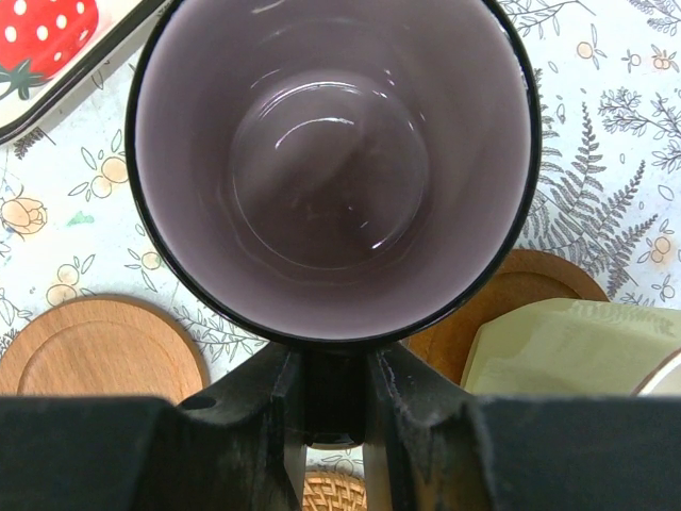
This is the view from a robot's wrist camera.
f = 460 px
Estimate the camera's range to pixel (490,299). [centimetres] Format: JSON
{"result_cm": 21.5}
